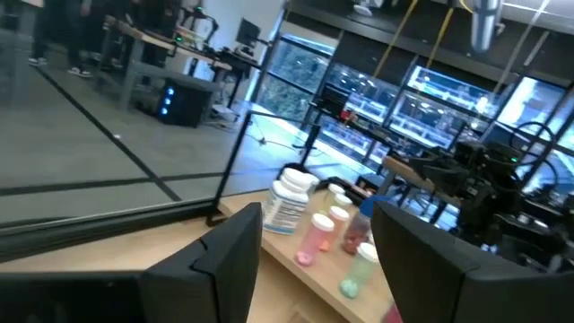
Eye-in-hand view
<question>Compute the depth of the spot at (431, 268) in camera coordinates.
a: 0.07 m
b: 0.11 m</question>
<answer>a</answer>
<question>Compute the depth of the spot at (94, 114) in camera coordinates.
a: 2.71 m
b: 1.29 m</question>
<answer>a</answer>
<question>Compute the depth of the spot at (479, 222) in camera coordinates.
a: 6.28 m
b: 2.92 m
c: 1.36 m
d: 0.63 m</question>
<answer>d</answer>
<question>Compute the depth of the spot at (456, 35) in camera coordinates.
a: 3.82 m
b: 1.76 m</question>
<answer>a</answer>
